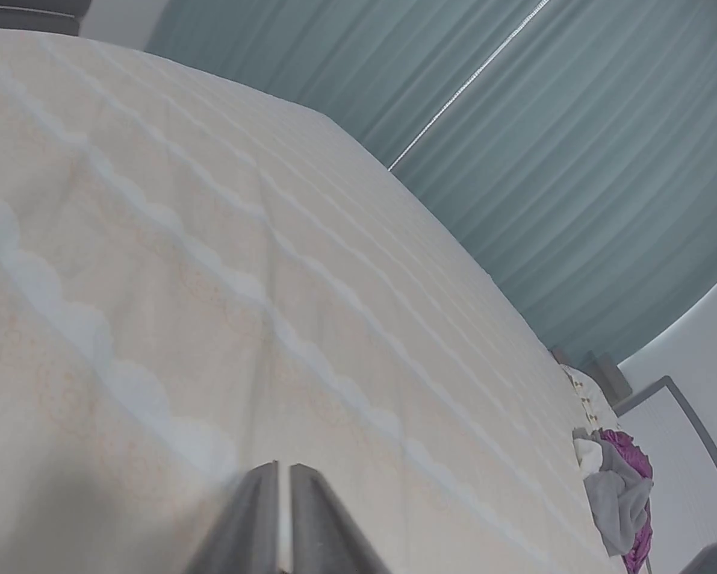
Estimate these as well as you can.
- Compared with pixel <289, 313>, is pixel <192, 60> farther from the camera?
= Yes
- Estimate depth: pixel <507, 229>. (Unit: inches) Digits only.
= 58.5
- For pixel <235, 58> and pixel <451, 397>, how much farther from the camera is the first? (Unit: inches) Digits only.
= 43.8
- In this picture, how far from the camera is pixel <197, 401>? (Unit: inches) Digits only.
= 3.7
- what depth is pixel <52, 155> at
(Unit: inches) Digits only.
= 4.2
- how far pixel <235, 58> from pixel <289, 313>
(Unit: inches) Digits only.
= 71.1
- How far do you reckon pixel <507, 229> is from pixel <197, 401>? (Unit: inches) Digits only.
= 64.1
